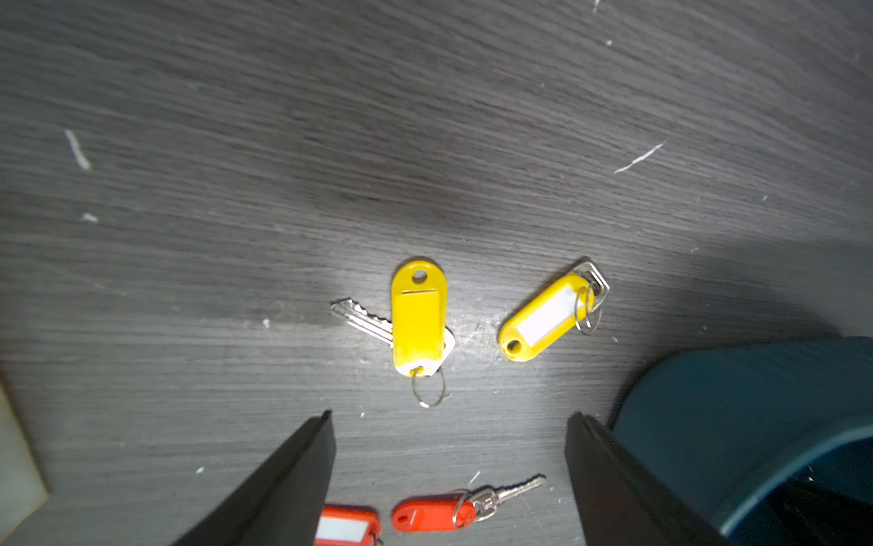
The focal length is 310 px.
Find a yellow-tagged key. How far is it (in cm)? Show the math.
Location: (544, 319)
Edge pixels: (503, 351), (602, 276)
Span in pixels = sqrt((602 - 503)^2 + (351 - 276)^2) = 124 px
Actual span ≈ 5.6 cm
Distance = focal length * actual span / span in pixels = 310 * 5.6 / 124 = 14.0 cm
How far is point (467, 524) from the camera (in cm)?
17.7
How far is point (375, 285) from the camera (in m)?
0.12
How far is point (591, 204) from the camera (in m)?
0.13
